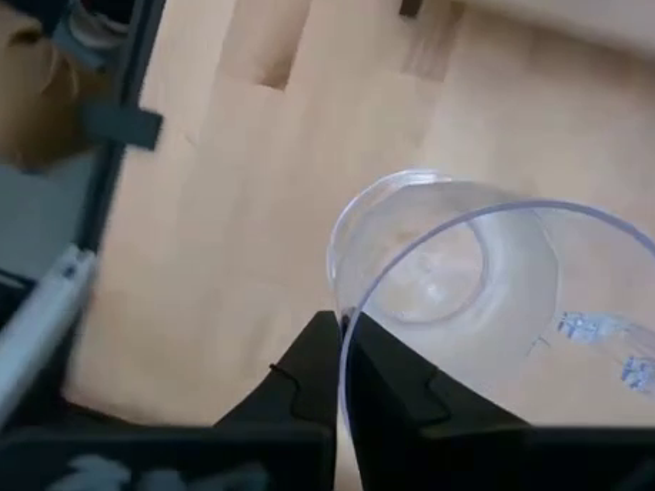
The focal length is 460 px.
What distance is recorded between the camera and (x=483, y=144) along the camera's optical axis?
11.60 inches

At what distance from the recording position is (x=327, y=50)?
0.29 m

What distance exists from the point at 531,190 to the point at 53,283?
31.6 centimetres

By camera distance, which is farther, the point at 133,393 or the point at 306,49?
the point at 133,393

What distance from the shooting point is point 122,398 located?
31.8 cm

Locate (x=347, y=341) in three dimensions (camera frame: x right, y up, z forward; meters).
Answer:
(0.004, -0.018, 0.089)

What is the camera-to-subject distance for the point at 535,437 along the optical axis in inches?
1.41

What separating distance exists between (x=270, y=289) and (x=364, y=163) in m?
0.10

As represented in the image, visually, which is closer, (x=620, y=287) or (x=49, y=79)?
(x=620, y=287)

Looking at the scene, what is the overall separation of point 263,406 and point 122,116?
0.928 ft

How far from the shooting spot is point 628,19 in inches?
9.68

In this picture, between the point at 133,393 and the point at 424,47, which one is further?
the point at 133,393

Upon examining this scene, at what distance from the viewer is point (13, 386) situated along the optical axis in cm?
26.3

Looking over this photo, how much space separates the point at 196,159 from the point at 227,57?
6.8cm

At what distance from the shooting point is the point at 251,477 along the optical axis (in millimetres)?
35

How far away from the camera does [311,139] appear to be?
29.7cm

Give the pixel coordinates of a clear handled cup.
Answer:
(477, 279)

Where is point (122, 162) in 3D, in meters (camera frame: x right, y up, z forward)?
(-0.138, 0.056, 0.299)
